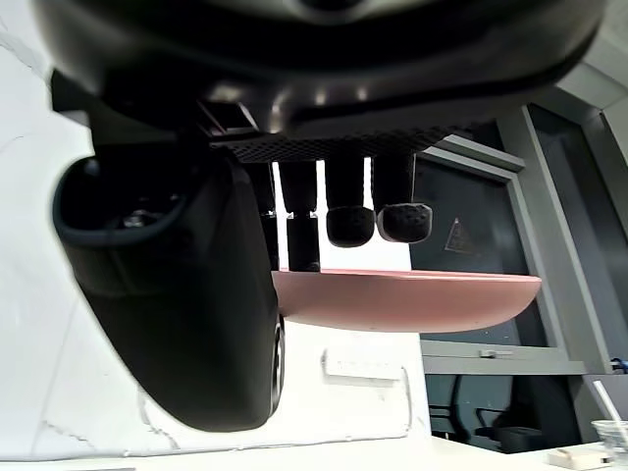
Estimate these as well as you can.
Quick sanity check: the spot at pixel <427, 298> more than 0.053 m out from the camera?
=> yes
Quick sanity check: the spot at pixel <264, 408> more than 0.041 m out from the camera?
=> yes
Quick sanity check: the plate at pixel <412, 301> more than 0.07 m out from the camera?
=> yes
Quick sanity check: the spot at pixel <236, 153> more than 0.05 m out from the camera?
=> yes
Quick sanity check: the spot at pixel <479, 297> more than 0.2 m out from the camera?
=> no
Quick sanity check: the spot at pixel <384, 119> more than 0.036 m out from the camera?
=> yes
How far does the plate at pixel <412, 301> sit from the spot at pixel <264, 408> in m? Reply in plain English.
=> The segment joining the spot at pixel <264, 408> and the plate at pixel <412, 301> has a length of 0.057 m.
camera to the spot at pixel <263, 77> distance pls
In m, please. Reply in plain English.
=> The camera depth at the spot at pixel <263, 77> is 0.048 m.
